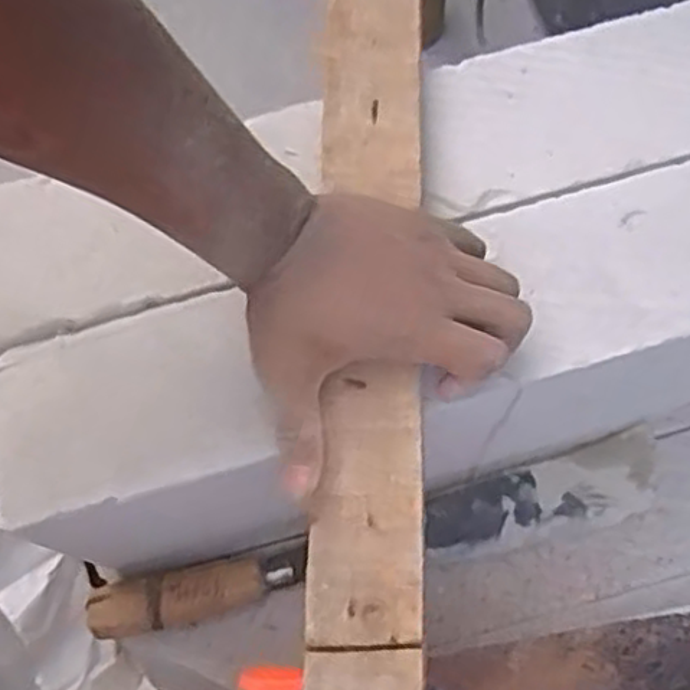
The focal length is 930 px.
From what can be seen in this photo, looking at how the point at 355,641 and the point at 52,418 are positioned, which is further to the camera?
the point at 52,418

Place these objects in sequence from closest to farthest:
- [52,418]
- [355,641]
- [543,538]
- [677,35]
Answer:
[355,641], [52,418], [677,35], [543,538]

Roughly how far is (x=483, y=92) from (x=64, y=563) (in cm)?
45.8

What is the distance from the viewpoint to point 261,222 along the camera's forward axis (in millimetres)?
425

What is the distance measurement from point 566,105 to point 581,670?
0.34 meters

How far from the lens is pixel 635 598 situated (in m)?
0.63

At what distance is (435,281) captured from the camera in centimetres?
44.1

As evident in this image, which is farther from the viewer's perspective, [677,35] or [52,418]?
[677,35]

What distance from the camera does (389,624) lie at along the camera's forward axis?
419 mm

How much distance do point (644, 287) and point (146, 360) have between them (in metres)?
0.27

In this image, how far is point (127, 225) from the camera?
537mm

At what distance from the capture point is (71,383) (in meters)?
0.50

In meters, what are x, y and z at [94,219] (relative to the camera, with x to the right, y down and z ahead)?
(-0.143, -0.071, 0.538)

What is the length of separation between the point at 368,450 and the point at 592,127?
0.23m

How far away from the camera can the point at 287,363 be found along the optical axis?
423 millimetres

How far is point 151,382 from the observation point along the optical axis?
501 millimetres

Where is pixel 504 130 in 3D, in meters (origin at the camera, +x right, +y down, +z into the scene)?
(0.092, -0.122, 0.532)

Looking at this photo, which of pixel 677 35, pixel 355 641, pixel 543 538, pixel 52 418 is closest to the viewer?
pixel 355 641

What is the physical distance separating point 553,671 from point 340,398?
241 millimetres

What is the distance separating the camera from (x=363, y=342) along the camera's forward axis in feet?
1.39

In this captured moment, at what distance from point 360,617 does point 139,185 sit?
0.21 meters

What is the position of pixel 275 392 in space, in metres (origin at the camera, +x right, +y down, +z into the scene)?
(-0.032, 0.022, 0.426)

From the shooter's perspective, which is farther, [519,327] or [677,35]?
[677,35]
